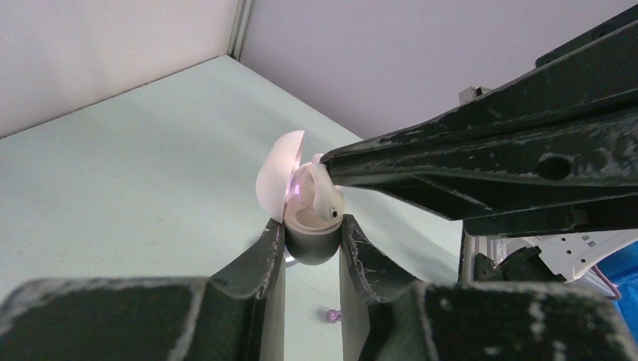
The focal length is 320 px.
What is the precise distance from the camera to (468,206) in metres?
0.149

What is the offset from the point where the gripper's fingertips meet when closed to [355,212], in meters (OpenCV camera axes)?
(0.066, 0.041, 0.465)

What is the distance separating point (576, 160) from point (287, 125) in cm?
64.9

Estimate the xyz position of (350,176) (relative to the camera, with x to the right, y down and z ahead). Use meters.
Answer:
(0.011, -0.002, 0.129)

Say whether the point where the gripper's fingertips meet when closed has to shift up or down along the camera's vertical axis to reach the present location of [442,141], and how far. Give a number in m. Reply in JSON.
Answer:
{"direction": "up", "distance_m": 0.034}

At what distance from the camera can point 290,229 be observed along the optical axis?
0.410ft

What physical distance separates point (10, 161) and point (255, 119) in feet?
1.286

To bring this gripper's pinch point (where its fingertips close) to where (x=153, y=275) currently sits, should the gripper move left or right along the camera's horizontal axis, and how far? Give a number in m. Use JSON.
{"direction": "left", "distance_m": 0.205}

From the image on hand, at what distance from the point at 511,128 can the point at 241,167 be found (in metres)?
0.512

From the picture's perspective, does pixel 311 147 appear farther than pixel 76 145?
Yes

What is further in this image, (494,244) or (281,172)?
(494,244)

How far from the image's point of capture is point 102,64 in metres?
0.527

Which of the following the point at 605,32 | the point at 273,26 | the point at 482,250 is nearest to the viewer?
the point at 605,32

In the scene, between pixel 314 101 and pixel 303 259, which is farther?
pixel 314 101

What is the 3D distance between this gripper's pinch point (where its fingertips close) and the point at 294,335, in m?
0.322

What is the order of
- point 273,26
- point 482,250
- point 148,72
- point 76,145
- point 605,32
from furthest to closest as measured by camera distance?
point 273,26 → point 482,250 → point 148,72 → point 76,145 → point 605,32

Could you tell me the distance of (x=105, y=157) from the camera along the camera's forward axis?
484mm

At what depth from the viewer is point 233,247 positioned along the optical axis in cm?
46.6

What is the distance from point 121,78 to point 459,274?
28.34 inches

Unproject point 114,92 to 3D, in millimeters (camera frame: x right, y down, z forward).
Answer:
(-373, -160, 579)

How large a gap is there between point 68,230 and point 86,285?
46.3cm

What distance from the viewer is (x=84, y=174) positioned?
0.453 metres

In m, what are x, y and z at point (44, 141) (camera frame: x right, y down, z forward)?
(-0.400, -0.058, 0.463)

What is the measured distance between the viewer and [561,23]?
592mm

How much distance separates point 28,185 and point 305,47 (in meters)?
0.611

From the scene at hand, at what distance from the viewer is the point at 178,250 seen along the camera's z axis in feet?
1.415
